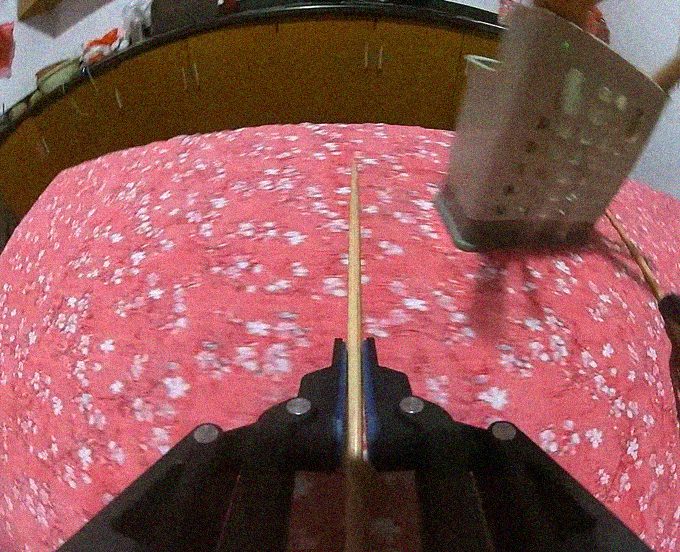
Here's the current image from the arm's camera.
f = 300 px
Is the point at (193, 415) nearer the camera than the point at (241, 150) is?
Yes.
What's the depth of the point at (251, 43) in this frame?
873 millimeters.
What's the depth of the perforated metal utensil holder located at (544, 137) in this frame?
109 millimeters.
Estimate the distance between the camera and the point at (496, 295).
150 millimeters.
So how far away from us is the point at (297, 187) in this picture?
208 millimeters.
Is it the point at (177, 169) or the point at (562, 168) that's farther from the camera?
The point at (177, 169).
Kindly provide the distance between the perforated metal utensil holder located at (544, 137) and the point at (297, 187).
163 millimeters.
